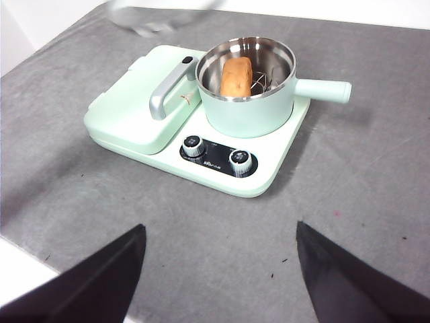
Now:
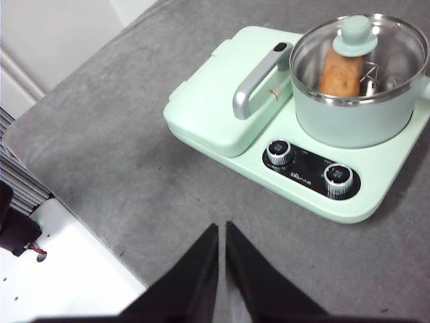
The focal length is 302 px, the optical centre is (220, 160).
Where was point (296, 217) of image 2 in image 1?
[212, 200]
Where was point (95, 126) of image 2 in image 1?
[10, 143]
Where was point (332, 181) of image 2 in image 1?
[237, 163]
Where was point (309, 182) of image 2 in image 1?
[219, 167]
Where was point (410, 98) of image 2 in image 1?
[287, 94]
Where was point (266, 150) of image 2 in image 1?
[182, 145]
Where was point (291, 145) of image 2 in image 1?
[203, 139]
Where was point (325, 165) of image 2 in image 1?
[230, 151]
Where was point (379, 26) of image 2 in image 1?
[260, 44]
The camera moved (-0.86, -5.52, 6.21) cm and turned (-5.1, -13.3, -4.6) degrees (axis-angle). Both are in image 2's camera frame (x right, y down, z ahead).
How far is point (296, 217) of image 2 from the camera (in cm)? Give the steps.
Match in image 1: (212, 200)
Lens distortion: small
With the camera's turn undone = (212, 200) rotated by (5.1, 13.3, 4.6) degrees = (281, 175)
Parallax in y = 175 − 217 = -42 px
Pixels from centre = 175 − 160 = 15 px
Depth = (focal length × move down − pixels from centre × move ahead) / parallax = (302 × (-5.52) − 15 × 6.21) / (-42) = (-1667.04 − 93.15) / (-42) = -1760.19 / (-42) = 41.9 cm
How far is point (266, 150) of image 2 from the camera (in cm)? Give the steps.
Match in image 1: (182, 145)
Lens distortion: small
With the camera's turn undone = (182, 145) rotated by (5.1, 13.3, 4.6) degrees = (255, 118)
Parallax in y = 118 − 150 = -32 px
Pixels from centre = 118 − 160 = -42 px
Depth = (focal length × move down − pixels from centre × move ahead) / parallax = (302 × (-5.52) − (-42) × 6.21) / (-32) = (-1667.04 − (-260.82)) / (-32) = -1406.22 / (-32) = 43.9 cm
